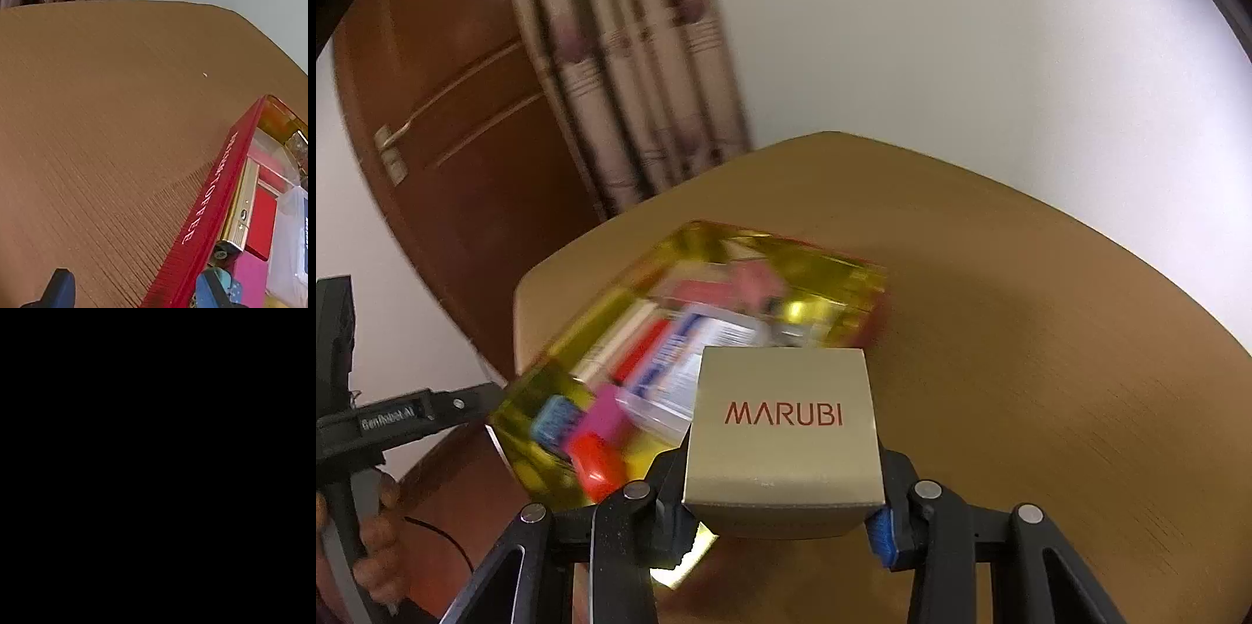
depth from camera for the gold bar near (238, 213)
Use cm. No need to be exact. Answer in JSON.
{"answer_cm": 19}
Need the closer of the point at (304, 97) and the point at (178, 65) to the camera. Answer in JSON.
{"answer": "point at (178, 65)"}
Could you estimate how far the point at (17, 213) is from the camera in cm? No need to be exact. Answer in JSON.
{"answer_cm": 18}
What's the as-the-crow-flies distance from the point at (229, 254) to the gold bar near (238, 213) in cm? No need to be exact. Answer in JSON.
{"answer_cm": 3}
Is the point at (244, 260) nearer the camera than the point at (159, 105), or is it the reverse? Answer in JSON.
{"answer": "point at (244, 260)"}
How far into the scene is the point at (93, 276), counting from the camera in cm? No need to be exact. Answer in JSON.
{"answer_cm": 17}
How far is the point at (229, 254) from where the picture was taken in cm? No need to be exact. Answer in JSON.
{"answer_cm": 18}
